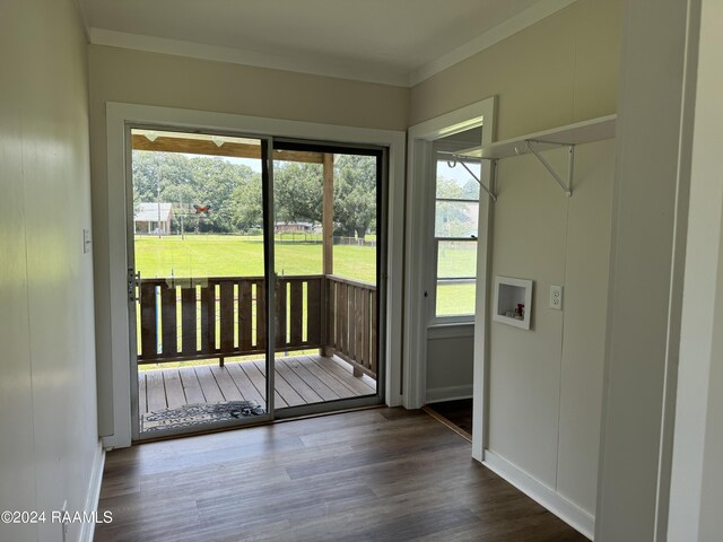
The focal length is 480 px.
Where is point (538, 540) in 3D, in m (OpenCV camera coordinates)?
(0.83, 1.26, 2.26)

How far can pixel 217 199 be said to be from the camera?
3330 mm

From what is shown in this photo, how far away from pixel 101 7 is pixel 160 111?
624 mm

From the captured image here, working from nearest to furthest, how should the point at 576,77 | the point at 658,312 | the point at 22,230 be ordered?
the point at 658,312 < the point at 22,230 < the point at 576,77

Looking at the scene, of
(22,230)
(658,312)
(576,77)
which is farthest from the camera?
(576,77)

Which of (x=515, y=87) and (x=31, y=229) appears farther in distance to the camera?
(x=515, y=87)

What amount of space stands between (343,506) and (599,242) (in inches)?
71.2

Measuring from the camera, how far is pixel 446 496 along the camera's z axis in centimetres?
262

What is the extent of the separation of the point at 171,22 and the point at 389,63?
1468 mm

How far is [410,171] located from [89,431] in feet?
8.78

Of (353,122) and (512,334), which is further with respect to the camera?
(353,122)

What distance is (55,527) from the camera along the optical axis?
1.52 m

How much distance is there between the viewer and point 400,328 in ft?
12.7

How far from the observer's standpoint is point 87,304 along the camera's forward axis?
259 cm

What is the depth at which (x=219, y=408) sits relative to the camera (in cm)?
351

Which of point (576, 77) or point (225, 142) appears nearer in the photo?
point (576, 77)

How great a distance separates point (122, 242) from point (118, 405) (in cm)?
105

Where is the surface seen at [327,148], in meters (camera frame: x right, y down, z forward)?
(-0.26, -0.91, 3.62)

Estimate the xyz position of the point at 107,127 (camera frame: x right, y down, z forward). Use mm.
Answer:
(-1552, -881, 2967)

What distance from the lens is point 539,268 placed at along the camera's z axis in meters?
2.59

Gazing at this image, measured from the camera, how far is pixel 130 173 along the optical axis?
10.2 ft

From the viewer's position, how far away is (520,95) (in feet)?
8.83

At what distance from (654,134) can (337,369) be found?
10.5 ft
